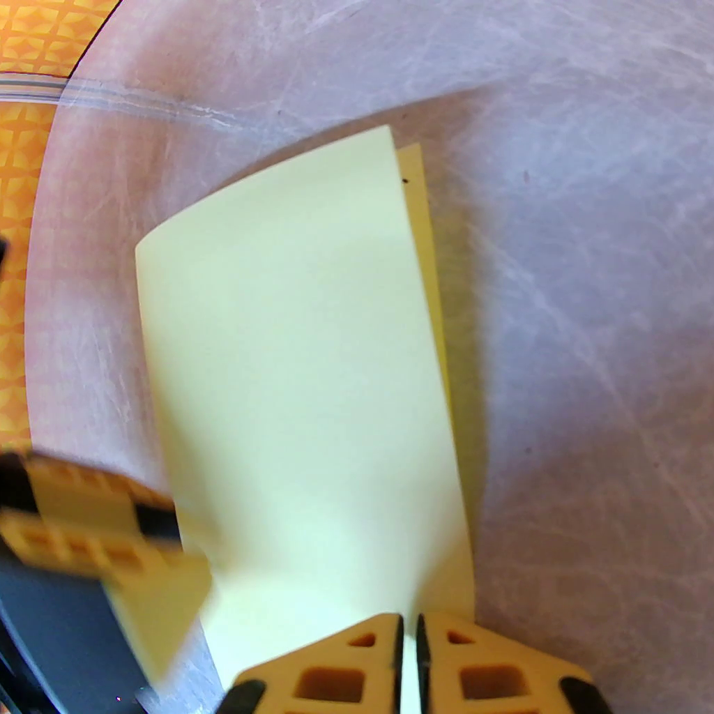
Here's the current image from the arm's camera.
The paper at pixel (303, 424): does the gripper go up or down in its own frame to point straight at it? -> Move up.
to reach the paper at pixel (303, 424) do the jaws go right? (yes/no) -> No.
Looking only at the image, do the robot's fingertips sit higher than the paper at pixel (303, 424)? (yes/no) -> No.
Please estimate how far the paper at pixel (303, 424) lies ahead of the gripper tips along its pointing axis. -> Close to 3.0 centimetres.
